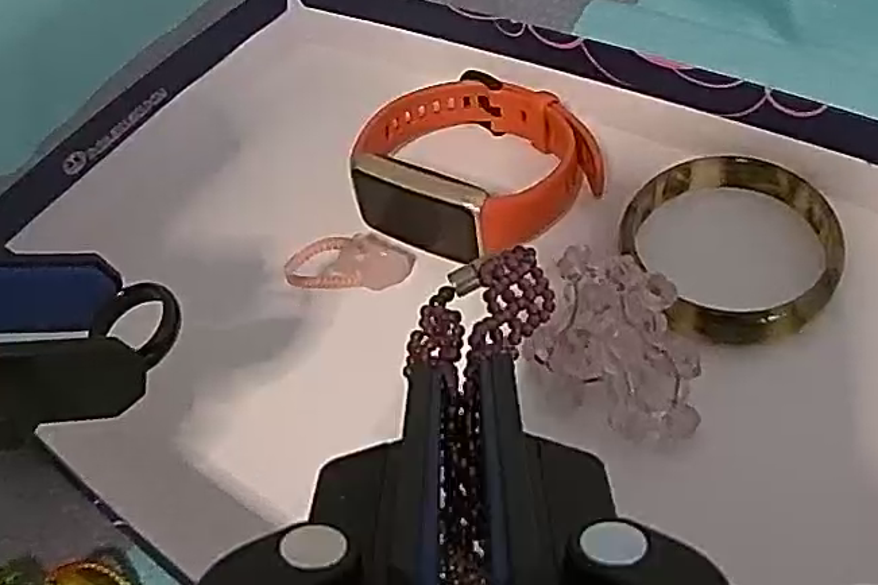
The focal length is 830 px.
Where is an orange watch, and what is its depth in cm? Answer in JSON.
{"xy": [459, 220], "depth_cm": 21.5}
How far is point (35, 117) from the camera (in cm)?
32.5
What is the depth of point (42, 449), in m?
0.203
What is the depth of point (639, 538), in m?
0.079
